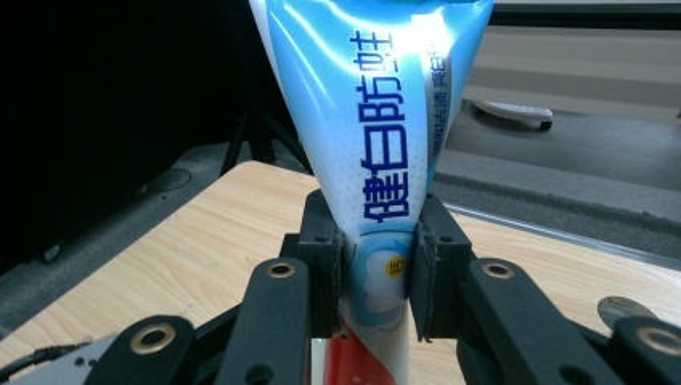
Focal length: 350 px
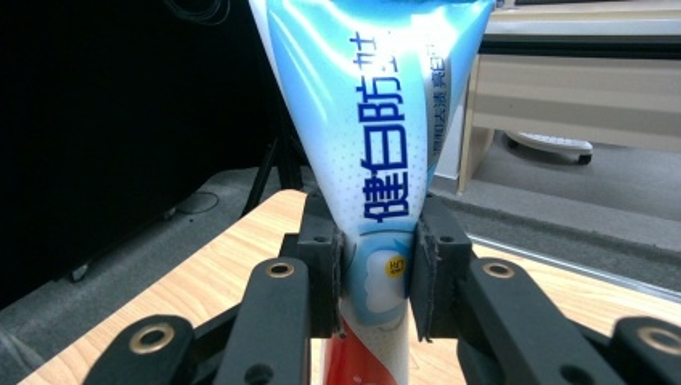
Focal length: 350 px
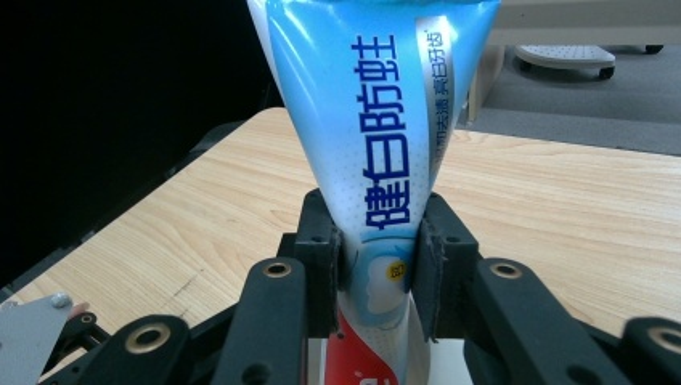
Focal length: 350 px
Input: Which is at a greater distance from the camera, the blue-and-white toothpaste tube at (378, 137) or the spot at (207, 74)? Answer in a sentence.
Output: Depth comparison of the blue-and-white toothpaste tube at (378, 137) and the spot at (207, 74): the farther is the spot at (207, 74).
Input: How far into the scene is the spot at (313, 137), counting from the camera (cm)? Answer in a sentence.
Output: The range from the camera to the spot at (313, 137) is 8 cm.
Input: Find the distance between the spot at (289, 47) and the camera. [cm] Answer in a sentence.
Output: The spot at (289, 47) sits 7 cm from the camera.
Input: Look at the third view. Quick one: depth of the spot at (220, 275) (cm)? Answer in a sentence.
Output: Relative to the camera, the spot at (220, 275) sits at a depth of 28 cm.
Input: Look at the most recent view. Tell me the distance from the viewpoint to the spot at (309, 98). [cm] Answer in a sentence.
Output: From where the picture was taken, the spot at (309, 98) is about 8 cm away.
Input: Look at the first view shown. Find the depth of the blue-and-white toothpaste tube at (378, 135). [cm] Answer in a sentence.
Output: From the lens, the blue-and-white toothpaste tube at (378, 135) is about 8 cm away.
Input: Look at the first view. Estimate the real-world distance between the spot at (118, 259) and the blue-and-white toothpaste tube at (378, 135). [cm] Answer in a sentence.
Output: The segment joining the spot at (118, 259) and the blue-and-white toothpaste tube at (378, 135) has a length of 48 cm.
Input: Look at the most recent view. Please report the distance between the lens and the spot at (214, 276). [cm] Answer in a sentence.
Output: The z-distance from the camera to the spot at (214, 276) is 28 cm.
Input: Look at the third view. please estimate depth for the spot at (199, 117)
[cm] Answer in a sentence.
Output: Relative to the camera, the spot at (199, 117) sits at a depth of 156 cm.
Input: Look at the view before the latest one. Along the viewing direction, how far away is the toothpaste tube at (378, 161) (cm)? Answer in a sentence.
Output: The distance between the camera and the toothpaste tube at (378, 161) comes out to 8 cm.
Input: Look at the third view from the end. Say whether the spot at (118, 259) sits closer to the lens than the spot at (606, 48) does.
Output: yes
